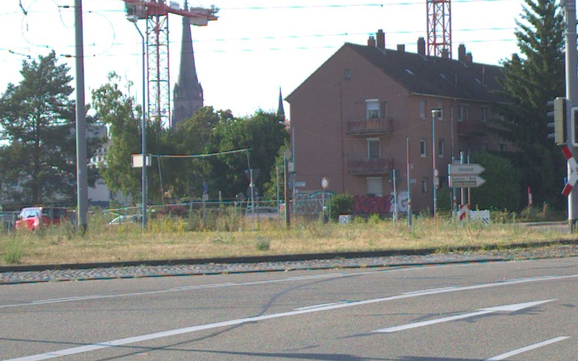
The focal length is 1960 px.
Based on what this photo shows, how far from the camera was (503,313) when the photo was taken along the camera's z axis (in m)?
22.3

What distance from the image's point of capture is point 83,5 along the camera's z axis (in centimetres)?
6131

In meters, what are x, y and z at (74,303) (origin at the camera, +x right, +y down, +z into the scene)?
(-2.70, 1.54, 24.85)

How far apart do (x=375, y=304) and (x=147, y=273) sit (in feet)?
24.5

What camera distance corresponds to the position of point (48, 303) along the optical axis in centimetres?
2482

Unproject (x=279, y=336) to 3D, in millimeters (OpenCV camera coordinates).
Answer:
(-89, 1552, 19614)

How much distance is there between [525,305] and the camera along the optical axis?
76.5 feet

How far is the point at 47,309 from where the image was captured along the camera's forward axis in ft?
78.5

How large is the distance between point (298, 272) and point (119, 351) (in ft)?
42.6

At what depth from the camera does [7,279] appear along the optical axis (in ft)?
98.6

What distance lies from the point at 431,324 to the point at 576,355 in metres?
3.58

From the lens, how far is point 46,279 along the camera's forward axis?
30.1 m

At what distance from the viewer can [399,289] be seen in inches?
1051

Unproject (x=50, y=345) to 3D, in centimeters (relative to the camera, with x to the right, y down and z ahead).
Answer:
(-229, 158, 1889)

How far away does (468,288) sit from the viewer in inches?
1063

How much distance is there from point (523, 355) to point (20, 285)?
42.8 feet
